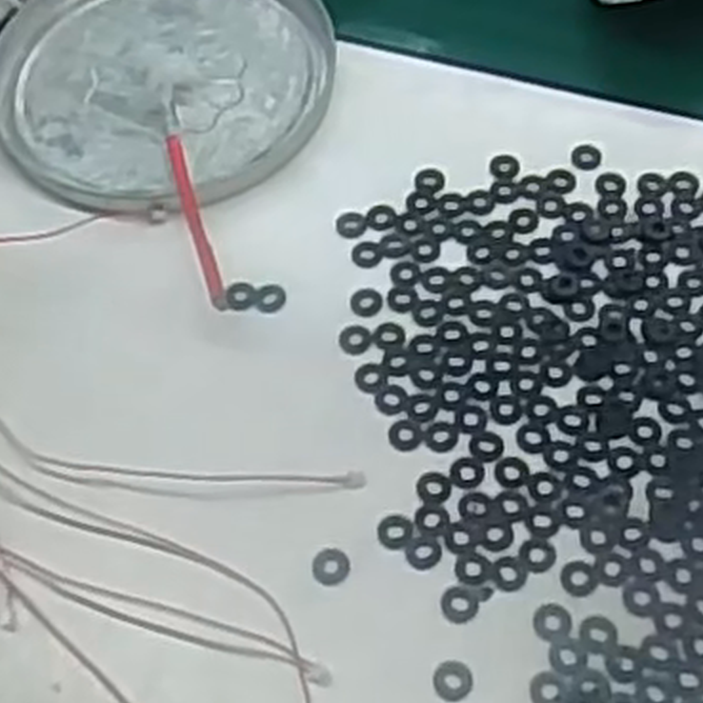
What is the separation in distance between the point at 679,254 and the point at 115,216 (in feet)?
0.64

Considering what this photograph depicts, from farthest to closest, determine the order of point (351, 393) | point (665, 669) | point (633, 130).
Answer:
point (633, 130) > point (351, 393) > point (665, 669)

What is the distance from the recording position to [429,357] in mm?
387

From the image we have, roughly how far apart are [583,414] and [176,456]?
126 millimetres

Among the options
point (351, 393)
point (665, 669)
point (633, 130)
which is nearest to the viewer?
point (665, 669)

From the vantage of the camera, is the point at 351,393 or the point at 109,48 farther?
the point at 109,48

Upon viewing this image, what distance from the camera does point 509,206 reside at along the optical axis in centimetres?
41.6

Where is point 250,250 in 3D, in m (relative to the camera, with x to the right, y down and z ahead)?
(-0.035, -0.035, 0.412)

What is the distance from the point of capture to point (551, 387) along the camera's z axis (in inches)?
14.86

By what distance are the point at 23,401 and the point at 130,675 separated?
0.319 ft

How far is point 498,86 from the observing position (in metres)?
0.44

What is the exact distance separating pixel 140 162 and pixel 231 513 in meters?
0.14

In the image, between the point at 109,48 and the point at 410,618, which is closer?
the point at 410,618

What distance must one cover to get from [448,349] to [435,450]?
3.7cm

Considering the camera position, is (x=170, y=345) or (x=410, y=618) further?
(x=170, y=345)

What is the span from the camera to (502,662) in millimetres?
335

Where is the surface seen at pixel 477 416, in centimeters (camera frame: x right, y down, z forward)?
(3.9, 2.0, 37.5)

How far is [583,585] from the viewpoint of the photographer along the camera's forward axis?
344 mm

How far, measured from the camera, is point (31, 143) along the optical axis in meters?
0.44

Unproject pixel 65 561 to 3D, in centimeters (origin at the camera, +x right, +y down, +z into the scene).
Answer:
(-8.3, 6.1, 35.7)

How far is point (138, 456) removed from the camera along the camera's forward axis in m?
0.37

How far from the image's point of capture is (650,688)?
32.8 centimetres

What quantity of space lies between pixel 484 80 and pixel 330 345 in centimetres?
12.7
